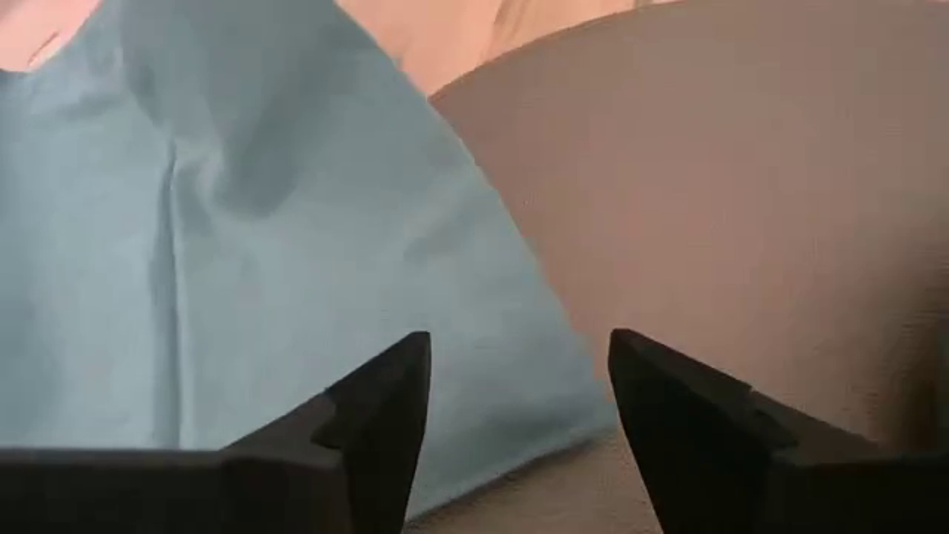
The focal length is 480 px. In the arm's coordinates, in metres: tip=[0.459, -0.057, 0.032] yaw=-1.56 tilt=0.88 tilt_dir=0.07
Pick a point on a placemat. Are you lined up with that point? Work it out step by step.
Placemat: at (742, 193)
Spot straight below the gripper: (522, 393)
Gap right in the image: about 0.078 m
Gap up in the image: about 0.066 m
Image right, in the arm's axes = (cos(yaw), sin(yaw)) = (cos(-1.56), sin(-1.56)) = (0.011, -1.000)
Image up, in the arm's axes = (-sin(yaw), cos(yaw)) = (1.000, 0.011)
Move = gap right * image right + gap up * image up = 0.078 * (0.011, -1.000) + 0.066 * (1.000, 0.011) = (0.067, -0.077) m
Target = tip + move = (0.459, -0.057) + (0.067, -0.077) = (0.526, -0.134) m
Distance to move = sqrt(0.067^2 + (-0.077)^2) = 0.102 m
Lined up (within 0.02 m)? 0.102 >= 0.02, so no
